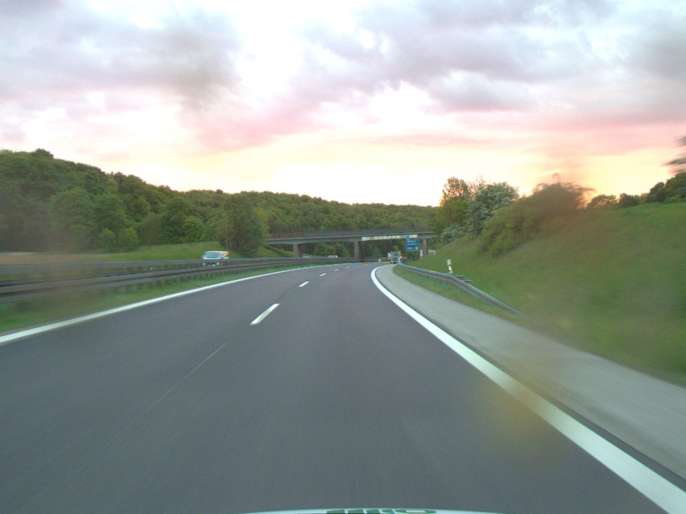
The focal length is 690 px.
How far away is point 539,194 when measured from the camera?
43958 mm

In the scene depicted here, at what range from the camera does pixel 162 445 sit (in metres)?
5.60

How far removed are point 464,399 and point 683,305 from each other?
8869 mm

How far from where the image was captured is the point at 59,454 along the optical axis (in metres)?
5.35

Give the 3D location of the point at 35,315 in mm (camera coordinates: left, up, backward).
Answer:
(6697, -1222, -15106)

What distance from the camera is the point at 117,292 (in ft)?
71.5

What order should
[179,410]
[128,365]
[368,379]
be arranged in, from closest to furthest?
1. [179,410]
2. [368,379]
3. [128,365]

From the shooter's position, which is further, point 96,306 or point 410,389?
point 96,306

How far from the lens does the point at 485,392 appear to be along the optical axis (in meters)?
7.84

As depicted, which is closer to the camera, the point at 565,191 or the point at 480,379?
the point at 480,379

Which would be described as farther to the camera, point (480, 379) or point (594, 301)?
point (594, 301)

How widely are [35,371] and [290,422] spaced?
4283mm

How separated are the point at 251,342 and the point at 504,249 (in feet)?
108

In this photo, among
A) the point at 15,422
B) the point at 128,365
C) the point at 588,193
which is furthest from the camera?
the point at 588,193

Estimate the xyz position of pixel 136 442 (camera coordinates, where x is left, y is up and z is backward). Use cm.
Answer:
(167, -143, -562)

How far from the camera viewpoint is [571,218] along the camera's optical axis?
4037 centimetres

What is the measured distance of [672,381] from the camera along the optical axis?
8590mm

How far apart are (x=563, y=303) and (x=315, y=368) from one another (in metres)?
10.7

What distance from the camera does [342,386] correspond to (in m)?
8.05

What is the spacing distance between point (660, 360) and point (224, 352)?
6354 mm

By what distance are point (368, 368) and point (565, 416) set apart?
11.0 ft

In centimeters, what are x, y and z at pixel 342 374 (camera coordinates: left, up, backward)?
(1, -146, -903)

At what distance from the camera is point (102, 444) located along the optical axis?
5546 mm
